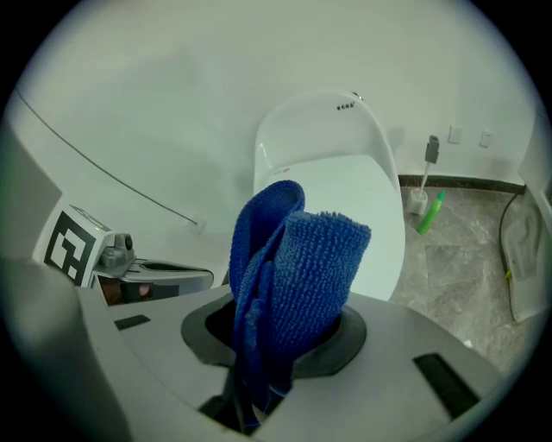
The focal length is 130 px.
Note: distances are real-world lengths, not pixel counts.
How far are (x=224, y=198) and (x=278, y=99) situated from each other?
0.616 meters

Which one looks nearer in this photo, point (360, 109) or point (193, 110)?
point (360, 109)

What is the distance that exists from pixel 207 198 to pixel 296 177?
536 millimetres

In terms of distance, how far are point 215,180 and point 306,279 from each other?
2.596 ft

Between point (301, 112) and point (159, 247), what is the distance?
75.0 cm

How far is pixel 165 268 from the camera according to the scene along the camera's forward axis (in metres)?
0.147

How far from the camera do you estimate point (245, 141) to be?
775mm

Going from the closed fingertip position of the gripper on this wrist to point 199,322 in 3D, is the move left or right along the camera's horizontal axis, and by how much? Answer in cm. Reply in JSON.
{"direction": "left", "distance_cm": 2.5}

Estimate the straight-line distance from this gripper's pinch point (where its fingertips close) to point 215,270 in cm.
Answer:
71.8

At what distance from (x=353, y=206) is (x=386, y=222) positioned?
7.0cm

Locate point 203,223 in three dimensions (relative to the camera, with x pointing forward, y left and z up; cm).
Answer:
(64.3, 39.1, -2.1)

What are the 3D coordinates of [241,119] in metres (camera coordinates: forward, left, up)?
(0.650, 0.204, 0.591)

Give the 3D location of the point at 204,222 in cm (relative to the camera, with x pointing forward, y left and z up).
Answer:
(64.9, 38.4, -1.6)

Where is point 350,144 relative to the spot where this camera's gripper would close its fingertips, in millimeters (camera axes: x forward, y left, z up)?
(209, -220, 268)

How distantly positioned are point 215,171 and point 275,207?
2.513 ft

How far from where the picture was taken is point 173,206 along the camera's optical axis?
517mm

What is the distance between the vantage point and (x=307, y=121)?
33.0cm

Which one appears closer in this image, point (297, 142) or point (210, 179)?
point (297, 142)

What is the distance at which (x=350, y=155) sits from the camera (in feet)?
0.997

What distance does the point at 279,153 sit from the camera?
1.362 feet

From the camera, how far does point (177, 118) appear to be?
0.473 meters

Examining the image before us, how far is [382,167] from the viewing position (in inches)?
9.95

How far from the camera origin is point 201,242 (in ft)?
2.070

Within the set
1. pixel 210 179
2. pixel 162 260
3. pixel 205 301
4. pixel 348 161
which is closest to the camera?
pixel 205 301

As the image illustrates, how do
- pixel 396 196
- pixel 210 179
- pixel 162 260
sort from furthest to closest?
pixel 210 179
pixel 162 260
pixel 396 196

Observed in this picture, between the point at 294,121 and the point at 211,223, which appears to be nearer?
the point at 294,121

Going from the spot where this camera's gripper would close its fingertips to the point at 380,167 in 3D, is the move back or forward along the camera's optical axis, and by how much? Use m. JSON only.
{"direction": "forward", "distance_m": 0.139}
